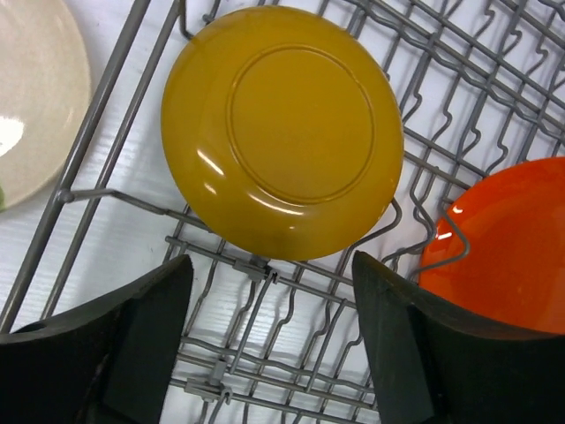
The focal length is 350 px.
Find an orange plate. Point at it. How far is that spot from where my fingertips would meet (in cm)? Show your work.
Where the fingertips would meet: at (271, 259), depth: about 14.9 cm
Orange plate: at (281, 127), depth: about 18.6 cm
Ahead = object depth - fingertip depth = 18.6 - 14.9 = 3.7 cm
Right of the fingertips: about 0.4 cm
Down from the fingertips: about -6.5 cm
Distance = sqrt(ahead^2 + right^2 + down^2) = sqrt(3.7^2 + 0.4^2 + (-6.5)^2) = 7.5 cm
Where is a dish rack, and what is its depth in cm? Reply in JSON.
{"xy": [478, 81], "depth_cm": 26.1}
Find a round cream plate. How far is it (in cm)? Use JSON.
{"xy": [44, 61], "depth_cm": 18.6}
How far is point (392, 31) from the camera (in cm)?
24.2
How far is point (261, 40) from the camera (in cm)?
18.5
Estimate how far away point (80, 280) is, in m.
0.20
